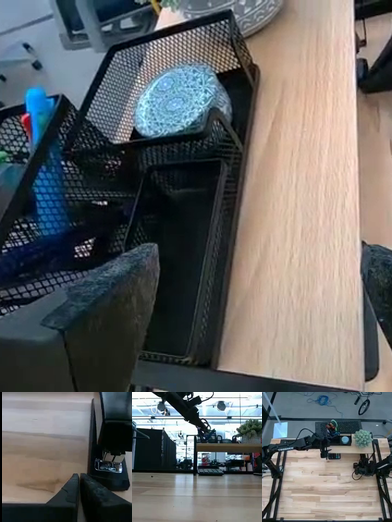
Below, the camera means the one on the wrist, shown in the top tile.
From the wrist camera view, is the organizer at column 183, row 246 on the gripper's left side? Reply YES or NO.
YES
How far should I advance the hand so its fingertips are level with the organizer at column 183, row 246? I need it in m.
about 0.085 m
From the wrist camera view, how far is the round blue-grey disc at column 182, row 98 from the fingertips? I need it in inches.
about 5.7 in
